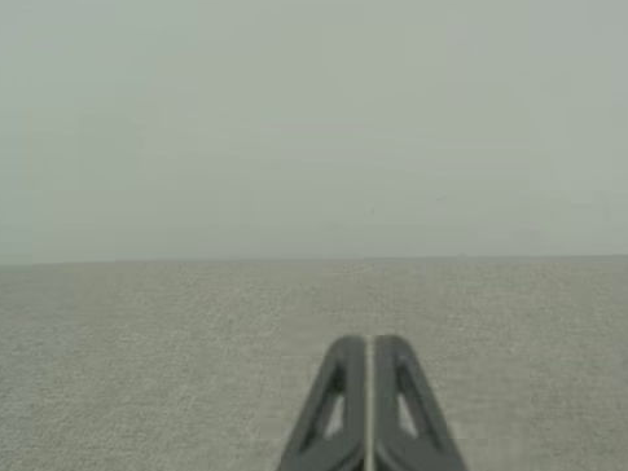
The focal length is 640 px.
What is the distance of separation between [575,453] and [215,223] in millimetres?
512

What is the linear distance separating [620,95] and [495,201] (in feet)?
0.49

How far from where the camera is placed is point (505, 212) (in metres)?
0.64

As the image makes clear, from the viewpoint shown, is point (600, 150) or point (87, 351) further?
point (600, 150)

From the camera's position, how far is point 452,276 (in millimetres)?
425

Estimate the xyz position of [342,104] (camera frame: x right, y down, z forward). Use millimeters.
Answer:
(28, -126, 632)

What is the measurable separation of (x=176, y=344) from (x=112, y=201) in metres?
0.39

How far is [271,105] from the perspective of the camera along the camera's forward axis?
25.38 inches

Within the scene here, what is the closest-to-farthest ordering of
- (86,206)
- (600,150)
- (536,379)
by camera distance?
(536,379) → (600,150) → (86,206)

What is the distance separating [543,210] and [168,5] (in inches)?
16.13

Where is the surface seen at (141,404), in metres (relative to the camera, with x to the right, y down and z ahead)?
(-0.086, 0.084, 0.313)

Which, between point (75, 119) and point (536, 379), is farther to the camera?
point (75, 119)

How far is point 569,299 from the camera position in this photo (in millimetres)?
379

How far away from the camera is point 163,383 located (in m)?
0.33

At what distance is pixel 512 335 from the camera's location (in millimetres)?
340

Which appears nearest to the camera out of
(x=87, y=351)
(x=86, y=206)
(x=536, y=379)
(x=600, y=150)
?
(x=536, y=379)

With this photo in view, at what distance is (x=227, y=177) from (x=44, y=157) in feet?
0.66

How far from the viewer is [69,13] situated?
651 mm

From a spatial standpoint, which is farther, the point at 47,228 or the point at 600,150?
the point at 47,228

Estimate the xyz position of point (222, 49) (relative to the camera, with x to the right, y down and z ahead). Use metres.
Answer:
(-0.087, -0.175, 0.634)

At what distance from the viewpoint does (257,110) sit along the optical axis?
2.130 ft

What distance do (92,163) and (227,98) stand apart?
0.17 meters

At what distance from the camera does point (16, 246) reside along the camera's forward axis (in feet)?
2.51
